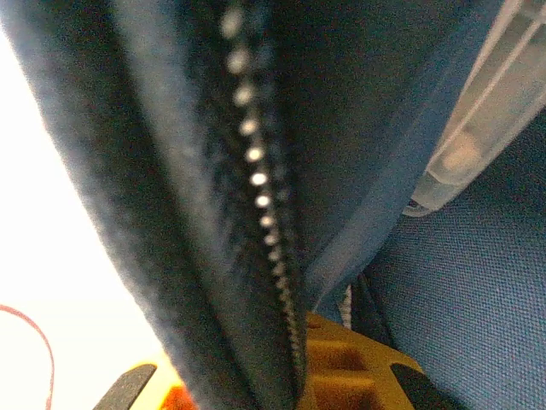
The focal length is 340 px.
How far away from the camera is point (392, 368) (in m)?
0.061

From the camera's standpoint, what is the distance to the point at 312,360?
0.072 meters

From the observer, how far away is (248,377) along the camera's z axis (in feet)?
0.192

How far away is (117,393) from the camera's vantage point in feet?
0.180

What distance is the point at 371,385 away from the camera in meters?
0.058

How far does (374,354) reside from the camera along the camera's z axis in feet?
0.216

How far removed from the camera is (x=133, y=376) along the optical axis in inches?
2.34

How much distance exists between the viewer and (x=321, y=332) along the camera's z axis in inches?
2.97

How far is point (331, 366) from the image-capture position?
0.239 feet
